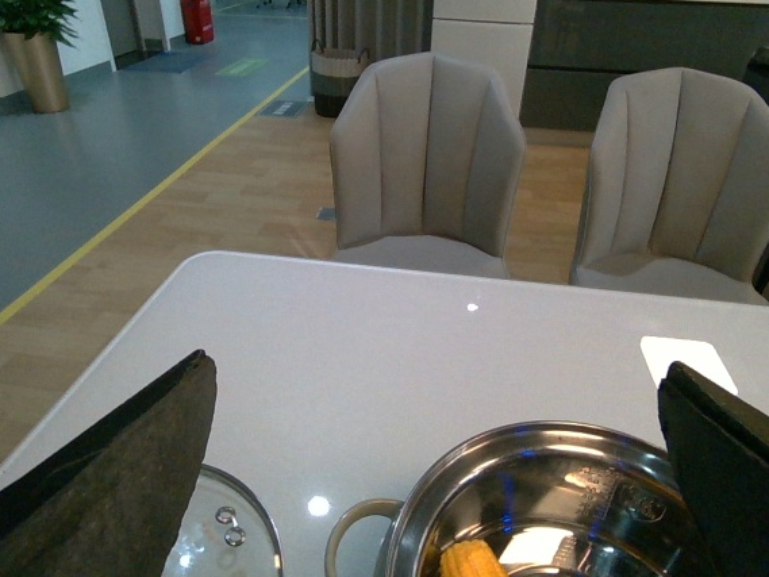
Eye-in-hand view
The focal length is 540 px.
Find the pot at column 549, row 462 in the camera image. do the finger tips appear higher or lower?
higher
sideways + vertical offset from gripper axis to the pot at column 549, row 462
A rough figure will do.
right by 103 millimeters, then down by 233 millimeters
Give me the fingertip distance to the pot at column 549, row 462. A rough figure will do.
around 307 millimeters
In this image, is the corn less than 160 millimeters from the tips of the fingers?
no
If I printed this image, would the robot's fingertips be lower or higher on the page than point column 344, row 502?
higher
